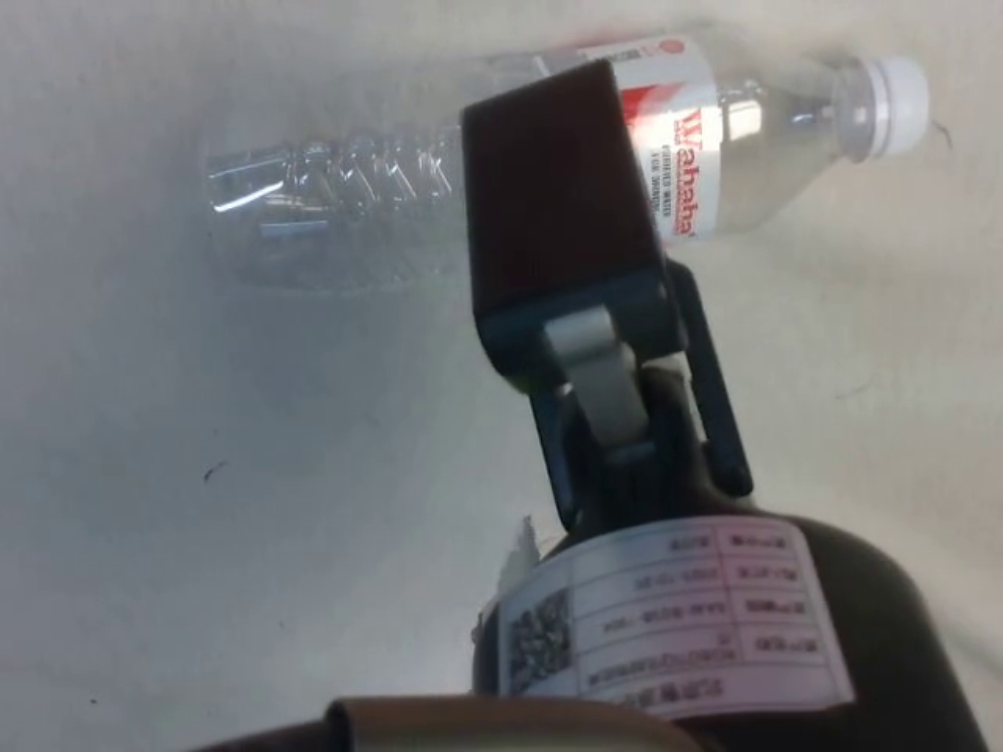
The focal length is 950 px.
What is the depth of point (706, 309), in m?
0.406
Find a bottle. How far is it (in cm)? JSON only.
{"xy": [737, 124], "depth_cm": 28.6}
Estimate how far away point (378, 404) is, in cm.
42.3
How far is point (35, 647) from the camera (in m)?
0.515
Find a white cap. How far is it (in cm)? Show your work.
Location: (900, 86)
Edges: (894, 57), (902, 151)
Apparent span = sqrt((902 - 894)^2 + (151 - 57)^2) = 94 px
True span ≈ 2.9 cm
Distance = focal length * true span / apparent span = 950 * 2.9 / 94 = 29.3 cm
